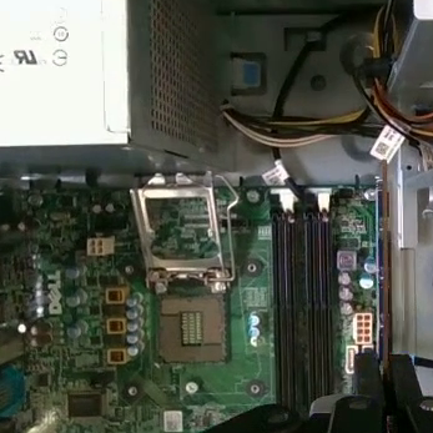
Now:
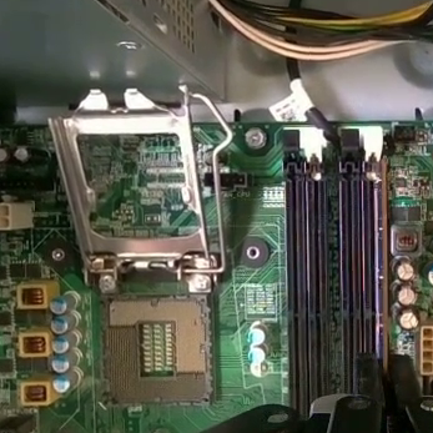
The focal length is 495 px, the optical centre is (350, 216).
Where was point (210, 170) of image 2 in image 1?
[225, 217]
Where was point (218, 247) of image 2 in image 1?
[230, 264]
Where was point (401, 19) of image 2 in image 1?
[343, 120]
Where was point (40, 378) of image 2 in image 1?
[119, 347]
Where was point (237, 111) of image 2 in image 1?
[241, 178]
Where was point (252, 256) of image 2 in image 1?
[251, 270]
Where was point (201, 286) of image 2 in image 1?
[219, 289]
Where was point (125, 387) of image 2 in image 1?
[171, 353]
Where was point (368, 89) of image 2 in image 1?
[325, 162]
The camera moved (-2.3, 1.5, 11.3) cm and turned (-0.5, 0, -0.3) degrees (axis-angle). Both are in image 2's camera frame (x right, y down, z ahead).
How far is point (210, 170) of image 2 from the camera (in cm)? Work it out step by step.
Same point in image 1: (225, 217)
Lens distortion: small
Corrected for the turn = (225, 217) rotated by (0.5, 0, 0.3) degrees = (225, 212)
Parallax in y = 212 − 170 = 42 px
Pixels from centre = 212 − 216 = -4 px
Depth = (focal length × move down − pixels from centre × move ahead) ÷ parallax = (495 × 1.5 − (-4) × 11.3) ÷ 42 = (742.5 − (-45.2)) ÷ 42 = 787.7 ÷ 42 = 18.8 cm
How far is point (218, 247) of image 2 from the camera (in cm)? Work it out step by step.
Same point in image 1: (230, 264)
Lens distortion: small
Corrected for the turn = (230, 264) rotated by (0.5, 0, 0.3) degrees = (230, 259)
Parallax in x = 230 − 218 = 12 px
Pixels from centre = 230 − 350 = -120 px
Depth = (focal length × move right − pixels from centre × move ahead) ÷ parallax = (495 × (-2.3) − (-120) × 11.3) ÷ 12 = (-1138.5 − (-1356)) ÷ 12 = 217.5 ÷ 12 = 18.1 cm
